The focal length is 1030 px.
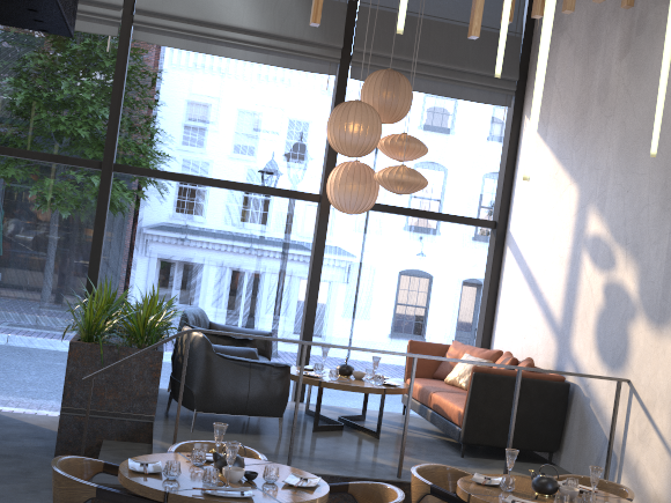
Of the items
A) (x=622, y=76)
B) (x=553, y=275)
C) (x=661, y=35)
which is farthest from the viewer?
(x=553, y=275)

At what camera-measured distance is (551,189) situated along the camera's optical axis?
9261mm

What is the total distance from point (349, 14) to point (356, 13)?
0.07 metres

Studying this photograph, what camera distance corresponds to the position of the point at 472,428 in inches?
316

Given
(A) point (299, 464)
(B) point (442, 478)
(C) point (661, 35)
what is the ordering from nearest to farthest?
(B) point (442, 478)
(A) point (299, 464)
(C) point (661, 35)

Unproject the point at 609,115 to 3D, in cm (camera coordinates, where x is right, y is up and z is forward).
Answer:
(222, 111, 823)

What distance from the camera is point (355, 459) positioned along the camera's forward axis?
7428 millimetres

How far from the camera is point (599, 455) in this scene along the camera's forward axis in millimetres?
7528

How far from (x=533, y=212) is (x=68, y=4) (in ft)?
26.7

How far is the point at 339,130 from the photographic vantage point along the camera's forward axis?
27.9 feet

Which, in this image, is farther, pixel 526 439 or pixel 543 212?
pixel 543 212

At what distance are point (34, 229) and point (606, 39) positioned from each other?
5451 millimetres

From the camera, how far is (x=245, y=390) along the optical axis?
25.4ft

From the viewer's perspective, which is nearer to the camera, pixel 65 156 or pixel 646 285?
pixel 646 285

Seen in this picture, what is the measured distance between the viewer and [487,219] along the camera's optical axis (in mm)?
10503

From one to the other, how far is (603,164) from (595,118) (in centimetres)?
51

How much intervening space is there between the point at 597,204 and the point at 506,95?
8.15 ft

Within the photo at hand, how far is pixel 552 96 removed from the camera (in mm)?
9569

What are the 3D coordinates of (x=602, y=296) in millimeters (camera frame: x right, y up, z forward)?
(2078, -351, 7879)

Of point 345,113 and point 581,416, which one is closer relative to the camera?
point 581,416

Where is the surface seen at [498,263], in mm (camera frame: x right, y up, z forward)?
(1649, -118, 10321)

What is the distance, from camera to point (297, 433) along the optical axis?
825 centimetres

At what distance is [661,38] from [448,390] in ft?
11.7
